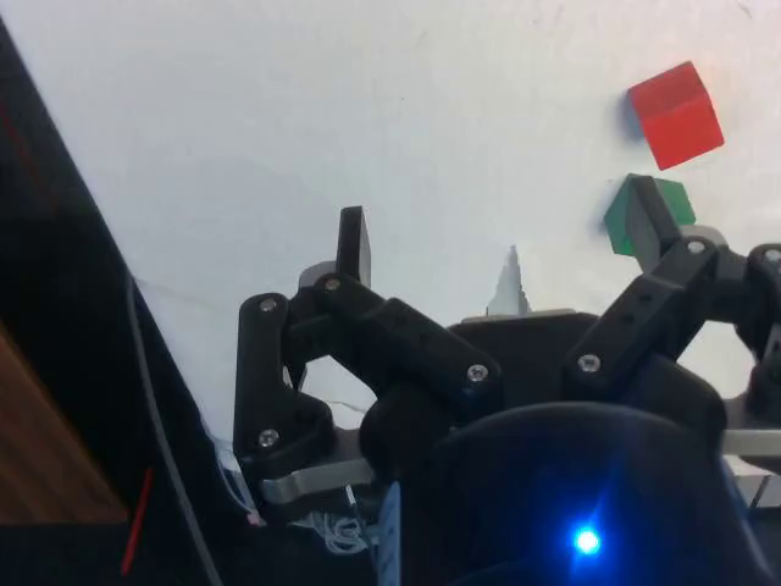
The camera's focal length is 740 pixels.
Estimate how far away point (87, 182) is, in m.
0.644
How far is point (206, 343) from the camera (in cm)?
79.4
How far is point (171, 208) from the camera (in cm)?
66.2
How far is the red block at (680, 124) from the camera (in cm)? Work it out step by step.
Physical size ≈ 6.6 cm
Opposite edges: (659, 74), (694, 156)
Apparent size = √((694 − 659)² + (156 − 74)²) = 89 px
Depth = focal length × physical size ÷ apparent size = 740 × 6.6 ÷ 89 = 54.9 cm
